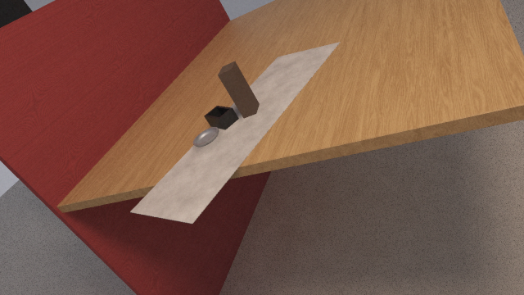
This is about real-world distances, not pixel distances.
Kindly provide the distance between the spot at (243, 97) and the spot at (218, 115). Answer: approximately 0.131 metres
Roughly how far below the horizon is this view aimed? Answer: approximately 27 deg
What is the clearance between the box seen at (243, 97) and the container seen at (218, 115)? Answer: approximately 0.017 metres
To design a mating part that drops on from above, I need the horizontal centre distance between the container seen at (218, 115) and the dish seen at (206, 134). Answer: approximately 0.070 metres
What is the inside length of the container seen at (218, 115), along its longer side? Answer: approximately 0.071 metres
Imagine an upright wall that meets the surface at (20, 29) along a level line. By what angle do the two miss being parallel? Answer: approximately 0 deg
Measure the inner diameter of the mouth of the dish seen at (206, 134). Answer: approximately 0.064 metres
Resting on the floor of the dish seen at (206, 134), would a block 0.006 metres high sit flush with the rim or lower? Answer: yes
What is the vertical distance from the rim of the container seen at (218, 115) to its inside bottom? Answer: approximately 0.028 metres
